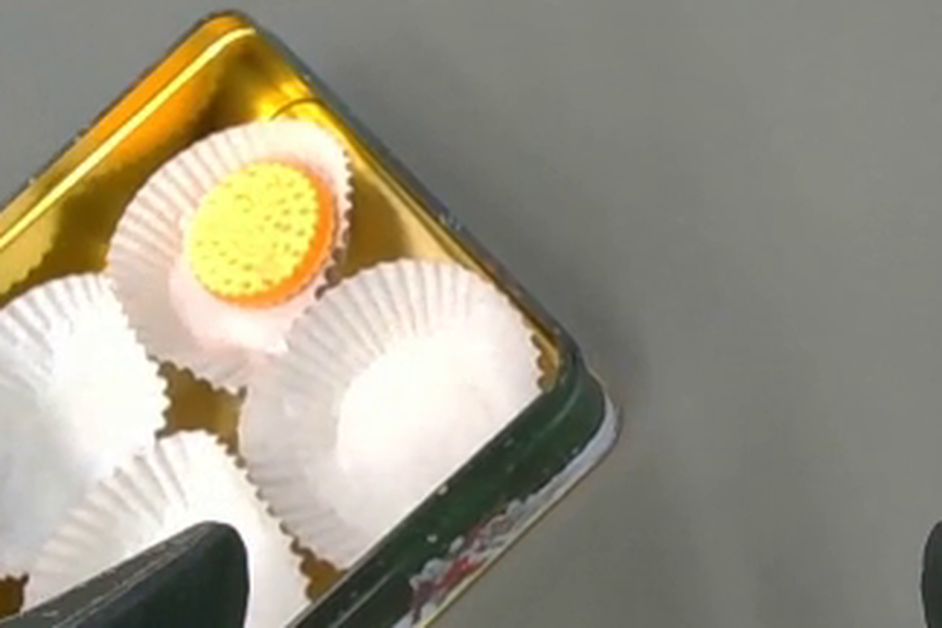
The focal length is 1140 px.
[request] Tell me whether the gold tin at (225,77) needs to go down or up in the image to reach the orange round cookie at (257,231).
[reply] down
[request] The gold tin at (225,77) stays still: does the gripper need to go right to line up with it? True or false?
[reply] false
[request] Left or right: which lateral move takes the gripper away from the orange round cookie at (257,231)?
[reply] right
